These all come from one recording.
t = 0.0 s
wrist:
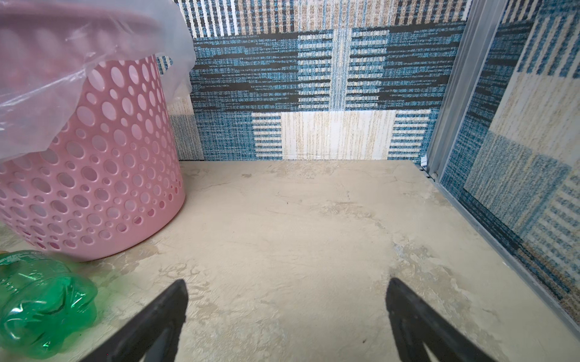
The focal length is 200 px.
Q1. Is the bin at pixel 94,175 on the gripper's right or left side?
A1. Left.

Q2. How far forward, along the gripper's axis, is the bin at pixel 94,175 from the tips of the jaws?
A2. ~14.8 cm.

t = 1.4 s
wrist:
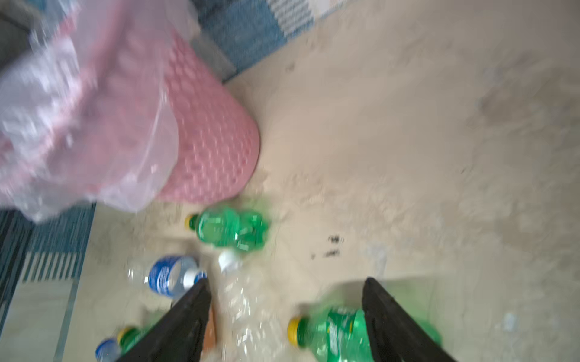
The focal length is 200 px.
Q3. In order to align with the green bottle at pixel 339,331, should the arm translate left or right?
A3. Right.

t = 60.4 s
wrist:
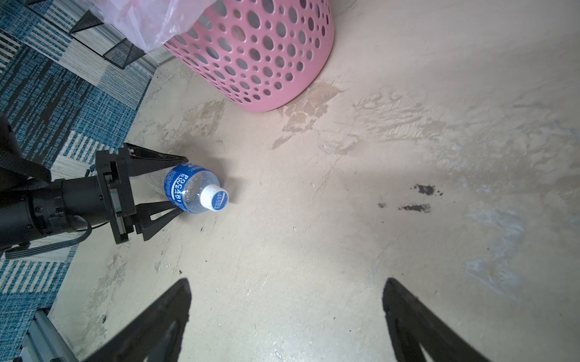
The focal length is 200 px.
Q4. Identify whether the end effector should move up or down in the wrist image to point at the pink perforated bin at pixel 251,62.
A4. Up.

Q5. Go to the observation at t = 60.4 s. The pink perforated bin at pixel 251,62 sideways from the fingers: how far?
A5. 3.6 cm left.

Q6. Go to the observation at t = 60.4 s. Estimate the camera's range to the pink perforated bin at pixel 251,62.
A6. ~22.9 cm.

